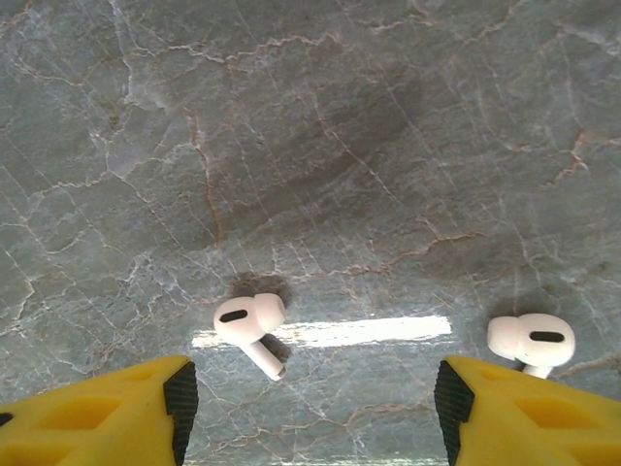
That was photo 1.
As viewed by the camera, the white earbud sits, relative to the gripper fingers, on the right.
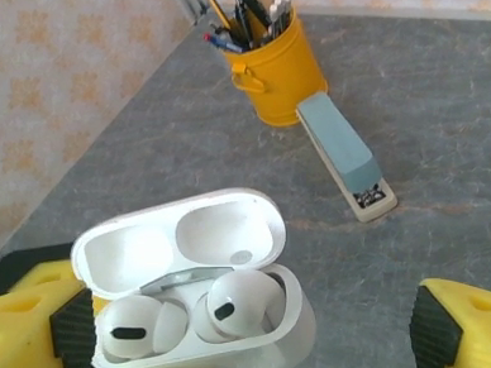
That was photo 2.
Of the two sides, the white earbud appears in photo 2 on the left.
